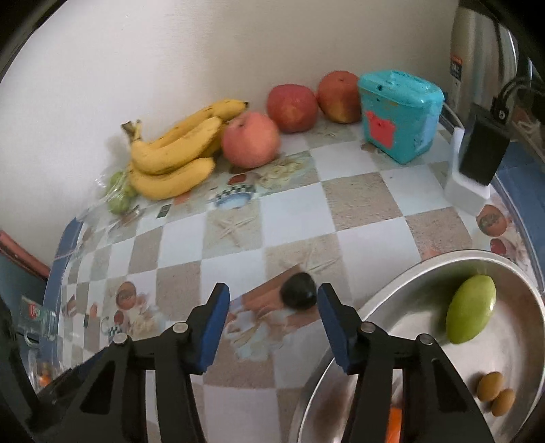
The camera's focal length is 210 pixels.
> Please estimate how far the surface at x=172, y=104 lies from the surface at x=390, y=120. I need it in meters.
0.338 m.
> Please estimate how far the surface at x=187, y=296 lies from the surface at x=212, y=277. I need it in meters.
0.033 m.
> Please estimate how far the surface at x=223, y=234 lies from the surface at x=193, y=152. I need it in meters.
0.119 m.
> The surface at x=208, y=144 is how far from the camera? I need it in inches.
9.8 in.
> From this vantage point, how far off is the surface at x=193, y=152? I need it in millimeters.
240 mm.
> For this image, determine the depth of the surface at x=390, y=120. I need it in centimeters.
15.8 cm.
